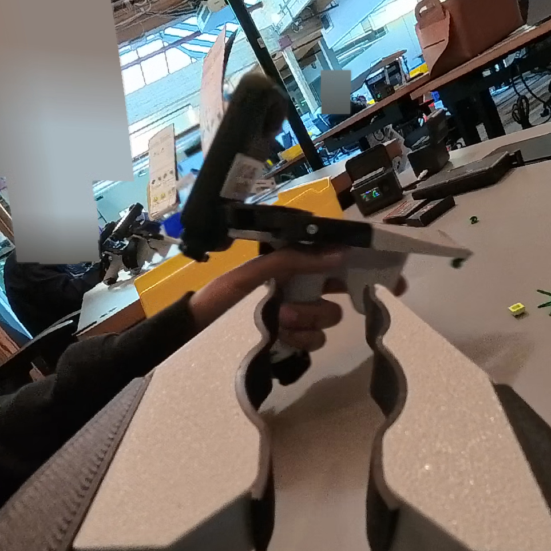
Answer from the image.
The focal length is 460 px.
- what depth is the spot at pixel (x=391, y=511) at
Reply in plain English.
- Estimated at 6.6 centimetres.
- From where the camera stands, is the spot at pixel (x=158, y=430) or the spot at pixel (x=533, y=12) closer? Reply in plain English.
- The spot at pixel (x=158, y=430) is nearer the lens.
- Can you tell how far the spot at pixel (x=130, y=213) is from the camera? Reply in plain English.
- Somewhere near 138.7 centimetres.
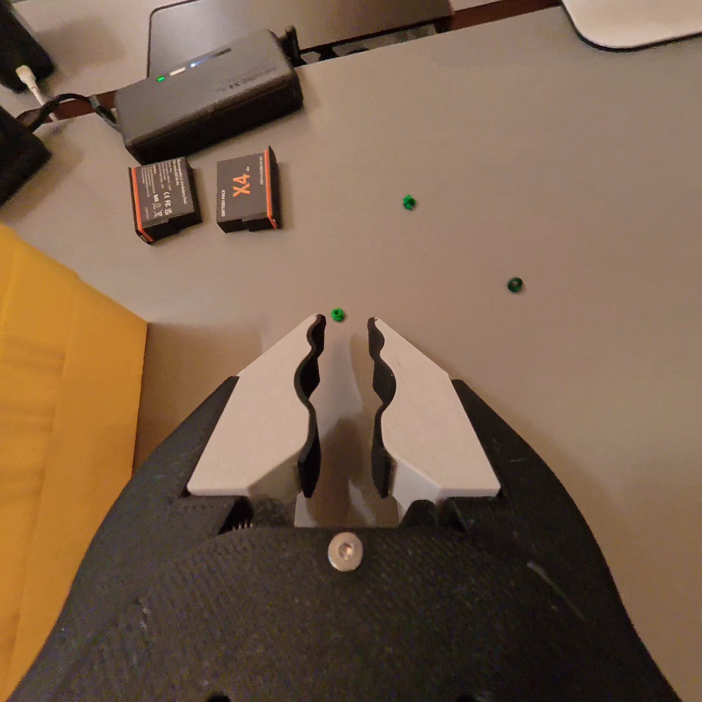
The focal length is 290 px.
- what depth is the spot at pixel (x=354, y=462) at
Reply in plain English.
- Estimated at 15.4 centimetres.
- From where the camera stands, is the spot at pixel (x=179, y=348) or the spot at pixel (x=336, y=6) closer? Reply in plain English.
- The spot at pixel (x=179, y=348) is nearer the lens.
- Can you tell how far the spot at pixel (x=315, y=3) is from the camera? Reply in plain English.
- Somewhere near 25.1 centimetres.
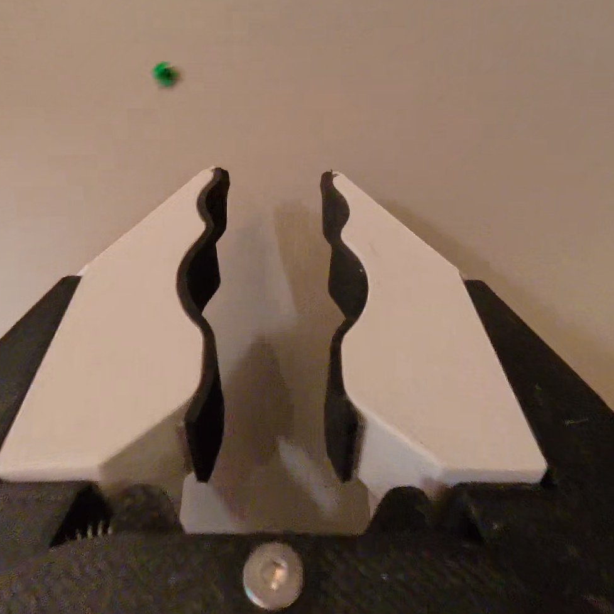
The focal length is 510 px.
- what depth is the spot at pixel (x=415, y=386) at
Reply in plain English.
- Estimated at 7.8 centimetres.
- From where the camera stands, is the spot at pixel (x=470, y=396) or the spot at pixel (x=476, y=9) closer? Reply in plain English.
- The spot at pixel (x=470, y=396) is nearer the lens.
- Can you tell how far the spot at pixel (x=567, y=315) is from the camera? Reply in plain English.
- Somewhere near 17.4 centimetres.
